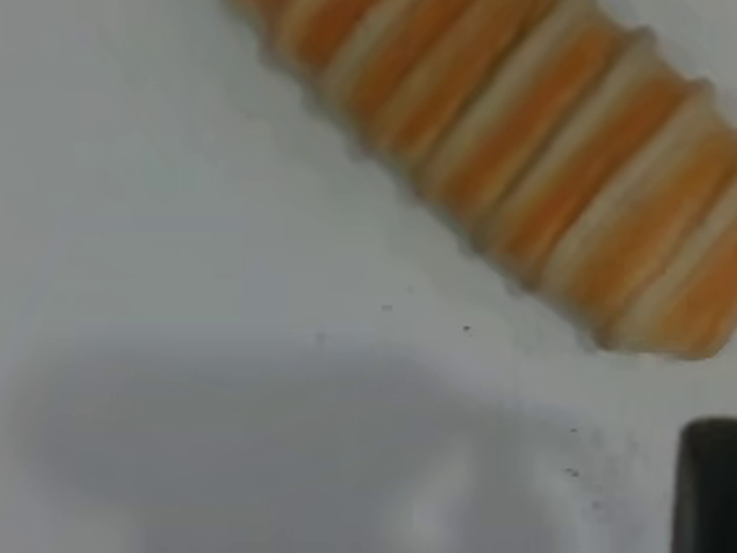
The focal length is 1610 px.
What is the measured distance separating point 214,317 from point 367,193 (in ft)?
0.14

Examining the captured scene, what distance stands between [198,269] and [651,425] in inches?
4.19

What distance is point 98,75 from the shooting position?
1.198 ft

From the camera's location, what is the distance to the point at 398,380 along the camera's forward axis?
35.8 centimetres

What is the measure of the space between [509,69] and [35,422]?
126 mm

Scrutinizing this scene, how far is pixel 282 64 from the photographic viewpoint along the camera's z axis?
0.37 metres

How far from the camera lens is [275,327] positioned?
358mm

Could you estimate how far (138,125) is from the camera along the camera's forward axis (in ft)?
1.19

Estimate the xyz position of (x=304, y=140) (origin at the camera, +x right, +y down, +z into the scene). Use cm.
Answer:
(-1.5, -3.1, 36.6)

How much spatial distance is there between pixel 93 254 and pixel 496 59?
10.1 cm

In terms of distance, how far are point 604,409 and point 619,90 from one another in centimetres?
7.5

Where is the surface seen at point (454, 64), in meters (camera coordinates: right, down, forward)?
(0.017, -0.043, 0.324)

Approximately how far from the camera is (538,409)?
0.36m

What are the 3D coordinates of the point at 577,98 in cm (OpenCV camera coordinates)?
(4.3, -3.6, 32.7)

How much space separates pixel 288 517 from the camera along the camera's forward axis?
1.152 ft

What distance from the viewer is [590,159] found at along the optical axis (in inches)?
12.84

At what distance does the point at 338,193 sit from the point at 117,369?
0.06m

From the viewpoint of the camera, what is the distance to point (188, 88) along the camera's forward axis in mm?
366
